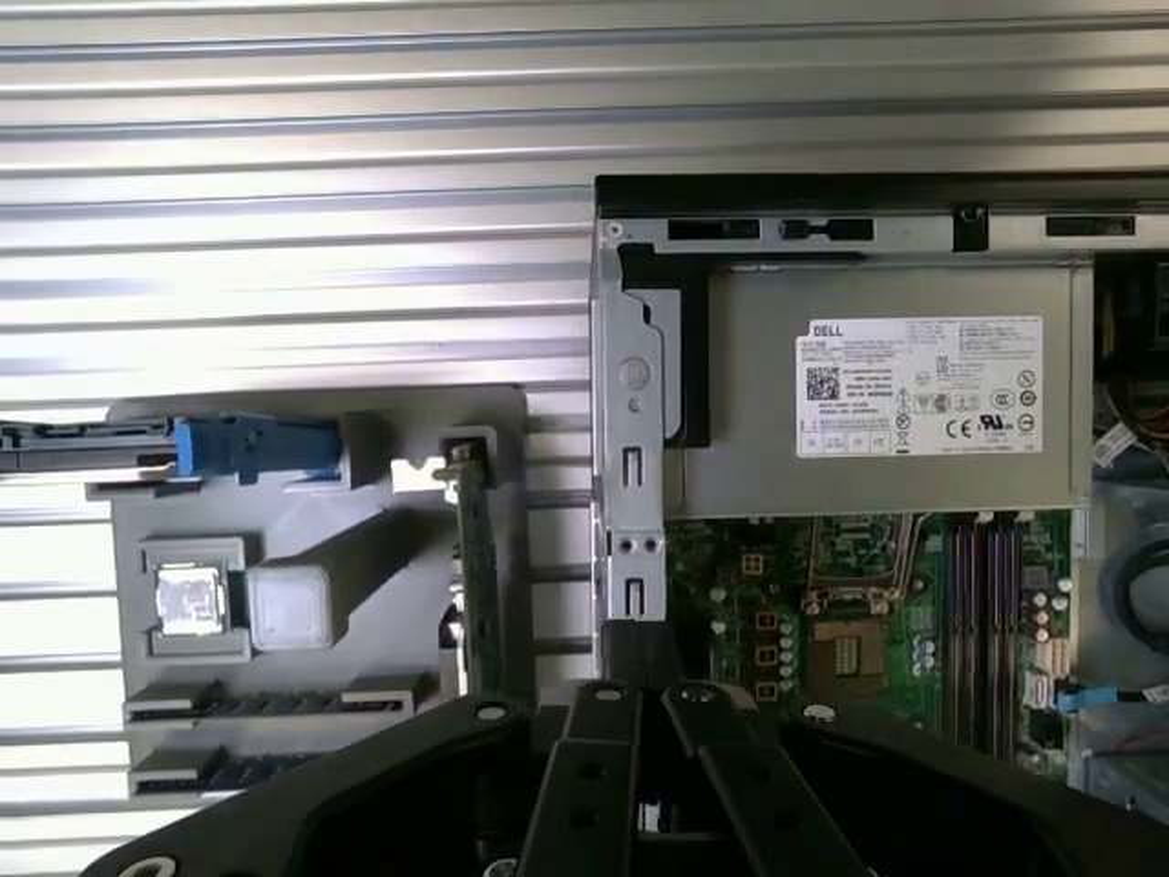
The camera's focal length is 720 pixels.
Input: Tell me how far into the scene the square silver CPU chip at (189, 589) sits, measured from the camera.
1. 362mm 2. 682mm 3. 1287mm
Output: 1
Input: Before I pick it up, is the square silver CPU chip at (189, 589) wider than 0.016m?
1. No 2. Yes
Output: 2
